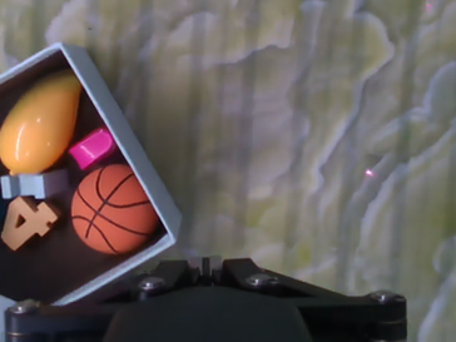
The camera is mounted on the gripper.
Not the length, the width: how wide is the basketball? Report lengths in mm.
51 mm

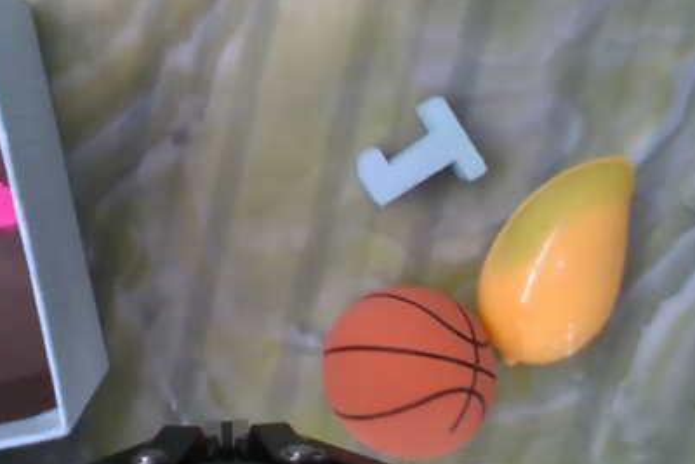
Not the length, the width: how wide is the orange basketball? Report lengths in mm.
57 mm

